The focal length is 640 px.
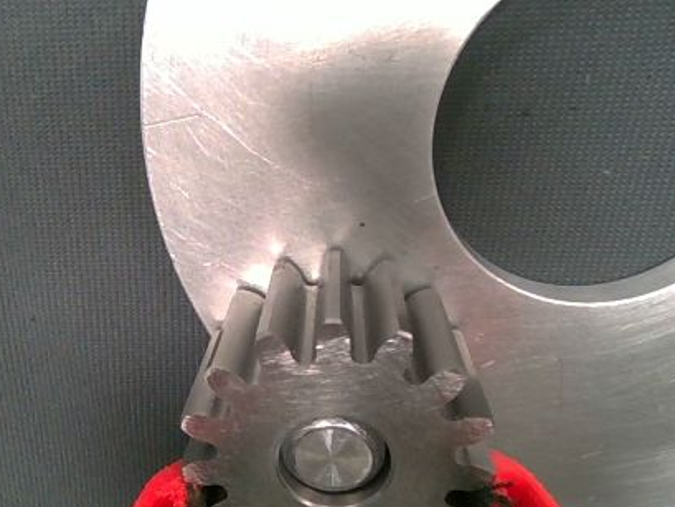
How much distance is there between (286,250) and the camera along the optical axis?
101mm

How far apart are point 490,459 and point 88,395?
77mm

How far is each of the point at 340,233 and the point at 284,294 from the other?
0.016m

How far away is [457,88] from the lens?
100mm

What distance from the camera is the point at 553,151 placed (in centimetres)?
10.3

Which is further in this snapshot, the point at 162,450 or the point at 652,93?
the point at 162,450

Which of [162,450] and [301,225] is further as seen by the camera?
[162,450]

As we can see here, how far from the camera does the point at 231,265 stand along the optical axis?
102 mm

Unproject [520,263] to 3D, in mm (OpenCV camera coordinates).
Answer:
(30, 2, 108)

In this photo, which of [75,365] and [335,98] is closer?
[335,98]

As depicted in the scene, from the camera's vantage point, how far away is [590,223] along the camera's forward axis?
0.106 m

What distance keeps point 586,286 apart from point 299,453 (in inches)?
2.29

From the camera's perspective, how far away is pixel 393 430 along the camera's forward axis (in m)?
0.079

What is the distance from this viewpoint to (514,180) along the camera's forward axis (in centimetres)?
10.4

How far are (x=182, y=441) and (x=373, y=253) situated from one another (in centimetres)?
5.6

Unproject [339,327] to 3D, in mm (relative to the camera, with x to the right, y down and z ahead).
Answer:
(0, 9, 77)

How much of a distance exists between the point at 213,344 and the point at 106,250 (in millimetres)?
31

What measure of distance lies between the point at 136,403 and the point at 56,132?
5.2 cm

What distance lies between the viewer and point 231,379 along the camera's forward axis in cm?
7.7

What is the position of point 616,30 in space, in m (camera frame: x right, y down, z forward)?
(0.040, -0.032, 0.098)

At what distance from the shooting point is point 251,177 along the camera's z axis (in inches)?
3.85
